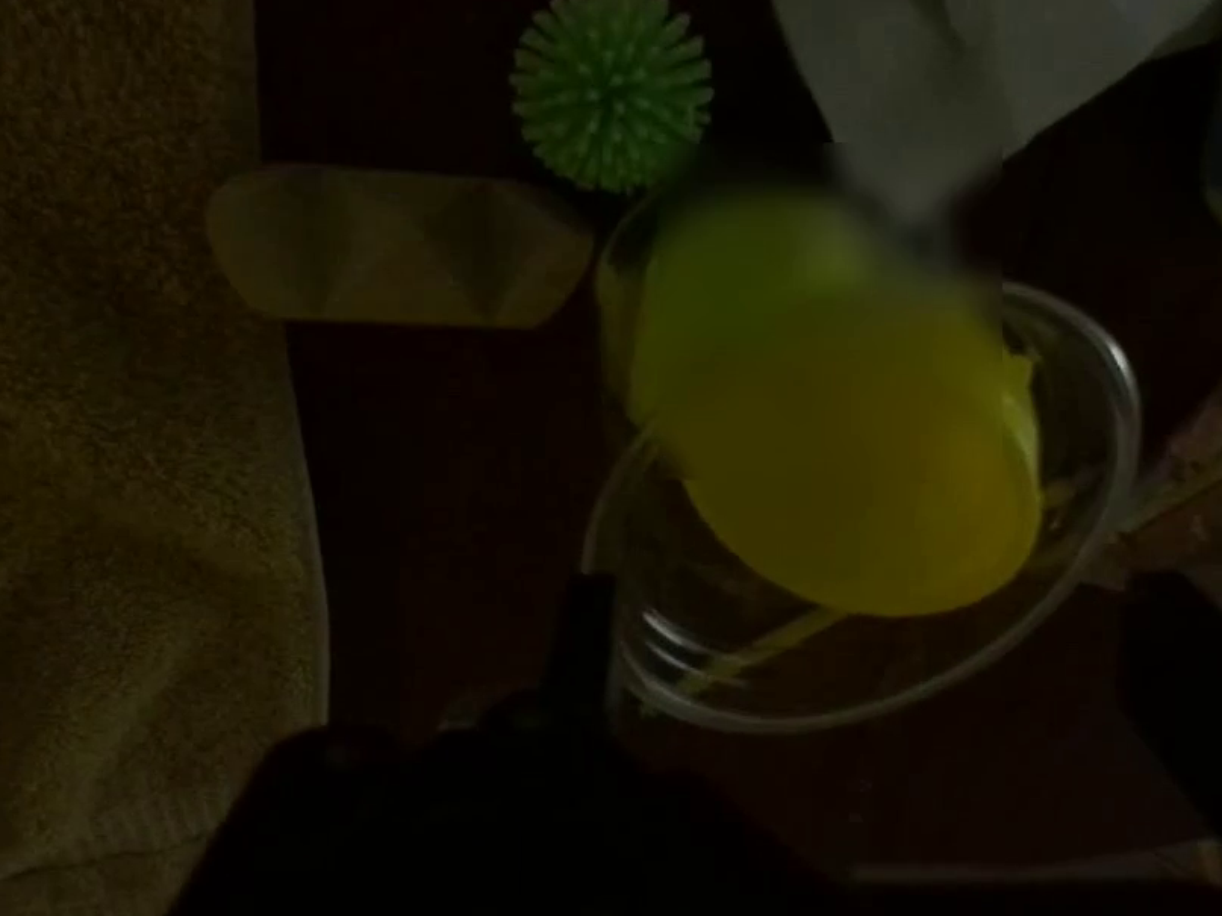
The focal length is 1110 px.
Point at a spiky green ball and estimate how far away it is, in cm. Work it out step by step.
Pixel: (609, 79)
Edge pixels: (539, 13), (682, 157)
Apparent span = sqrt((682 - 539)^2 + (157 - 13)^2) = 203 px
True span: about 3.9 cm
Distance from the camera = focal length * true span / apparent span = 1110 * 3.9 / 203 = 21.3 cm
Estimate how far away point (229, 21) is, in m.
0.201
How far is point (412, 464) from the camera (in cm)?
27.9
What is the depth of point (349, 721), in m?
0.333
